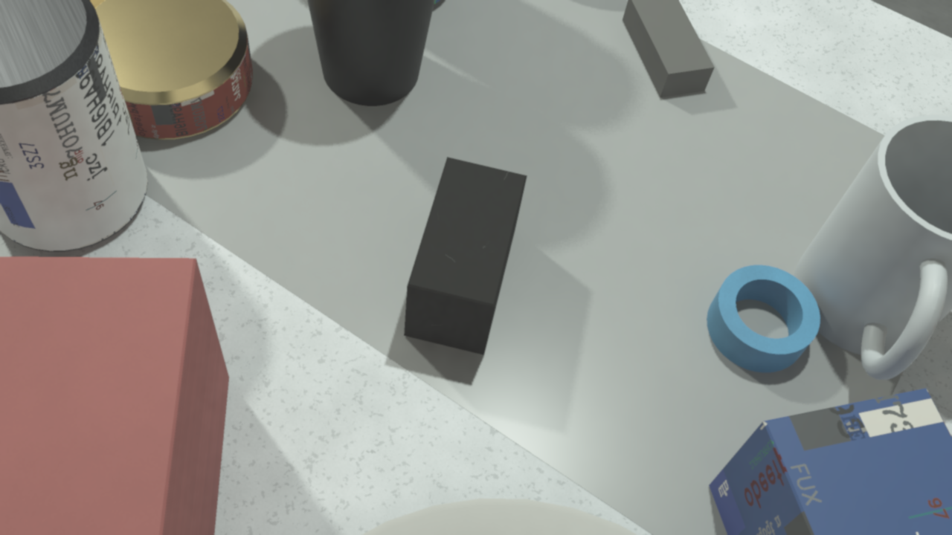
does the box at (463, 255) sit further than 8in away from the lens
Write 1 for yes and 0 for no.
1

does the can at (178, 63) sit further than 10in away from the lens
Write 1 for yes and 0 for no.
1

does the block at (668, 46) sit further than 40in away from the lens
Write 1 for yes and 0 for no.
0

does the spot at (120, 228) sit further than 23in away from the lens
Write 1 for yes and 0 for no.
0

does the spot at (597, 139) sit further than 10in away from the lens
Write 1 for yes and 0 for no.
1

does the spot at (878, 223) sit further than 40in away from the lens
Write 1 for yes and 0 for no.
0

What's the distance from my viewpoint to the spot at (247, 381), in inches? Number only.
17.0

What's the distance from my viewpoint to the spot at (894, 445), in inches? Number only.
14.3

